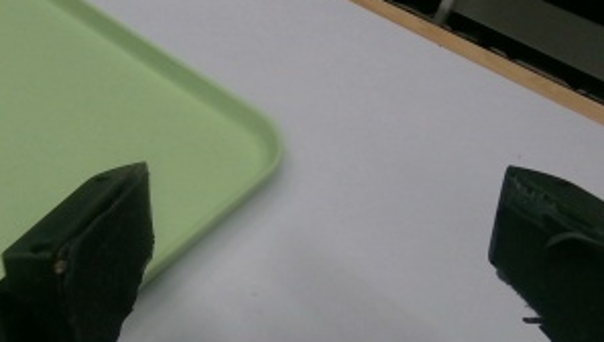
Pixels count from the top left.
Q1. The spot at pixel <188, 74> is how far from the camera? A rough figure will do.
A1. 10 inches

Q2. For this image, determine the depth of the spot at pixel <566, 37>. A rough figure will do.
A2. 59 inches

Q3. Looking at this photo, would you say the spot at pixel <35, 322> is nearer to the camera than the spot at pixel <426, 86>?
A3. yep

